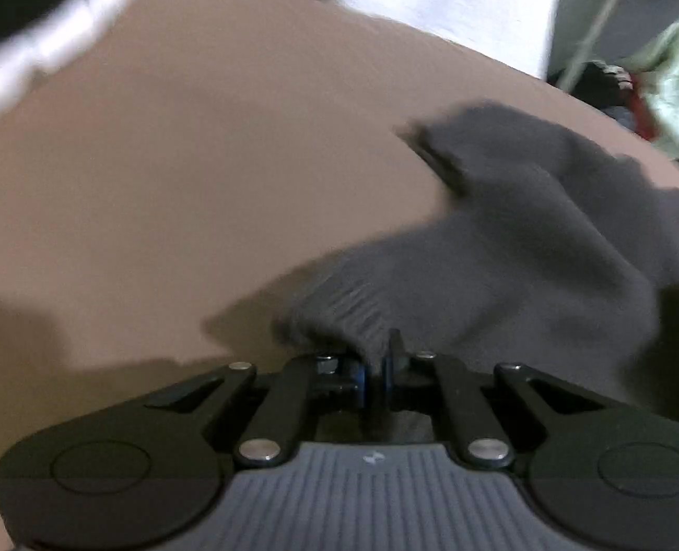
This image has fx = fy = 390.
Looking at the spot at pixel (315, 372) and the spot at pixel (590, 506), the one further back is the spot at pixel (315, 372).
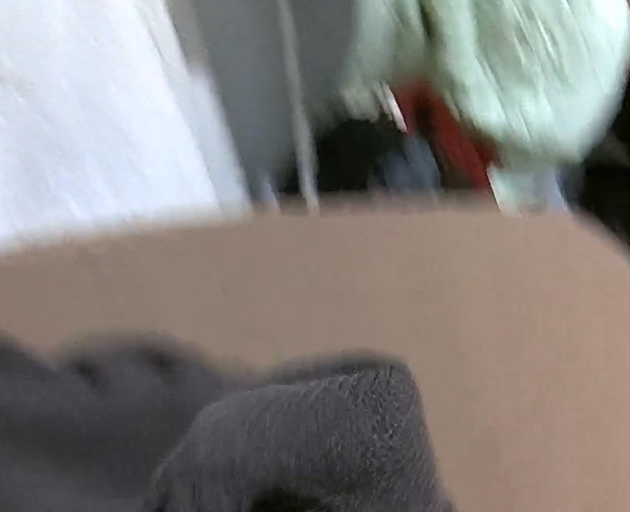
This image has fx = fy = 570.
Looking at the spot at pixel (28, 55) and the spot at pixel (472, 69), the one further back is the spot at pixel (472, 69).
